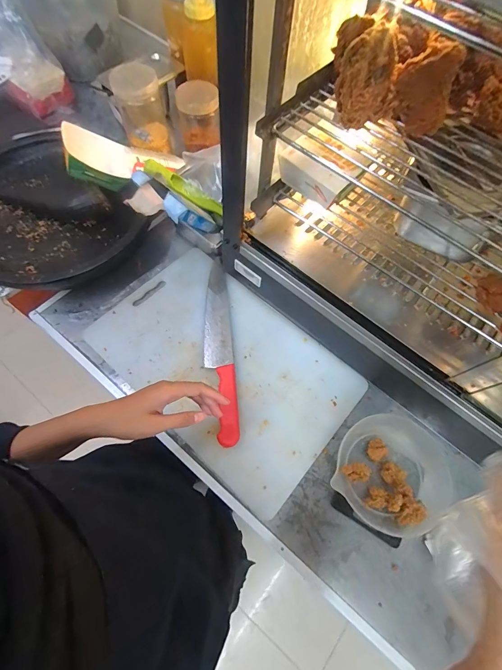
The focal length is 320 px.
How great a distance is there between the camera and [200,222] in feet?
1.741

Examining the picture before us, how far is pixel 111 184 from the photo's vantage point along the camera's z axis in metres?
0.597

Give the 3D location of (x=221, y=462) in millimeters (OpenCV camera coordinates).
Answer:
(-45, 199, 493)

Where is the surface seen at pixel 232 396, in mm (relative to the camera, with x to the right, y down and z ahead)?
(-30, 102, 526)

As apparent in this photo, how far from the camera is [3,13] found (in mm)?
629

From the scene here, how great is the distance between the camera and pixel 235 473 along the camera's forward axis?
486mm

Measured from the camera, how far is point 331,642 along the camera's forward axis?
100.6 cm

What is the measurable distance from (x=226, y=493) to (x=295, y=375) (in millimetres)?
218

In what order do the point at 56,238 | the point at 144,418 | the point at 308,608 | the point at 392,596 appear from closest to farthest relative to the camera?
the point at 144,418
the point at 392,596
the point at 56,238
the point at 308,608

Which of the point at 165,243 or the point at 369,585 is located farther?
the point at 165,243

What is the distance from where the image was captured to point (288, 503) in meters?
0.469

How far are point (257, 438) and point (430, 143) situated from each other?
1.540ft

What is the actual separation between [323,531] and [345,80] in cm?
57.8

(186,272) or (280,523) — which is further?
(186,272)

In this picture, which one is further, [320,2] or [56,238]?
[56,238]

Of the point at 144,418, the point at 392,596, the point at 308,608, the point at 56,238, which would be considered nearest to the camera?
the point at 144,418

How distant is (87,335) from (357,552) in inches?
21.67

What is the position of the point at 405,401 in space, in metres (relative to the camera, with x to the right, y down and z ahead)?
(0.261, 0.112, 0.532)

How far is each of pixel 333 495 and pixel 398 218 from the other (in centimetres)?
42.7

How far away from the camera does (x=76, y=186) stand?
603mm

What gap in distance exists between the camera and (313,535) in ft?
1.489

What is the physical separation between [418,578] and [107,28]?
4.082 feet

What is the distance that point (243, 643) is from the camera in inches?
44.21
